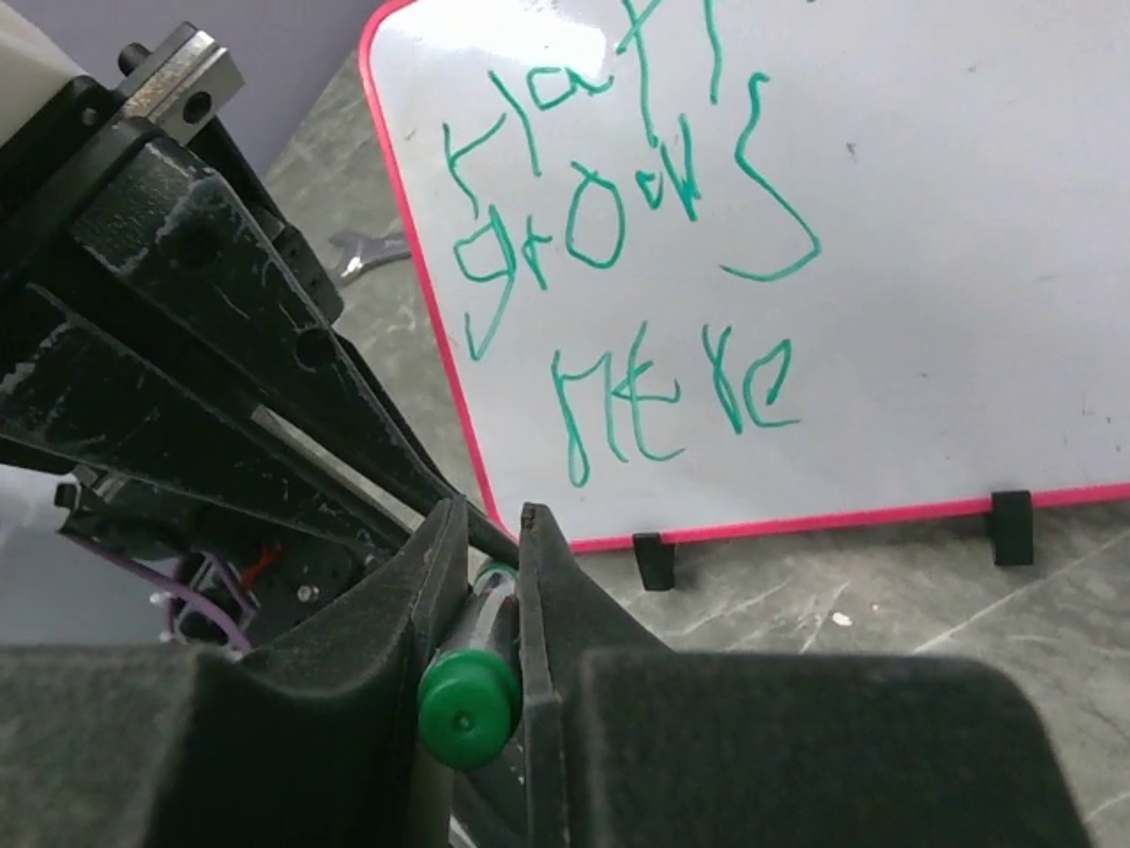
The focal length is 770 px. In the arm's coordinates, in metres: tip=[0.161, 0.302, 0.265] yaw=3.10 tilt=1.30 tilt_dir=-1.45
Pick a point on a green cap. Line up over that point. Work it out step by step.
Green cap: at (470, 689)
Going straight down, the gripper lands at: (494, 516)
Error right in the picture ~ 0.028 m (measured parallel to the ground, though from here the point appears left of the landing spot)
Error up in the picture ~ -0.035 m
Picture right, in the arm's axes = (cos(yaw), sin(yaw)) = (cos(3.10), sin(3.10)) = (-0.999, 0.042)
Picture up, in the arm's axes = (-sin(yaw), cos(yaw)) = (-0.042, -0.999)
Move = error right * picture right + error up * picture up = 0.028 * (-0.999, 0.042) + (-0.035) * (-0.042, -0.999) = (-0.027, 0.036) m
New position = tip + move = (0.161, 0.302) + (-0.027, 0.036) = (0.134, 0.338) m
Length of the move = sqrt((-0.027)**2 + 0.036**2) = 0.045 m
Lined up before the move (within 0.02 m)? 0.045 >= 0.02, so no
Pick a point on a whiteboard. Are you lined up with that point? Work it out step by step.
Whiteboard: at (836, 239)
Going straight down, the gripper lands at: (494, 516)
Error right in the picture ~ 0.056 m
Error up in the picture ~ 0.141 m
Picture right, in the arm's axes = (cos(yaw), sin(yaw)) = (cos(3.10), sin(3.10)) = (-0.999, 0.042)
Picture up, in the arm's axes = (-sin(yaw), cos(yaw)) = (-0.042, -0.999)
Move = error right * picture right + error up * picture up = 0.056 * (-0.999, 0.042) + 0.141 * (-0.042, -0.999) = (-0.062, -0.139) m
New position = tip + move = (0.161, 0.302) + (-0.062, -0.139) = (0.099, 0.163) m
Length of the move = sqrt((-0.062)**2 + (-0.139)**2) = 0.152 m
Lined up (within 0.02 m)? 0.152 >= 0.02, so no
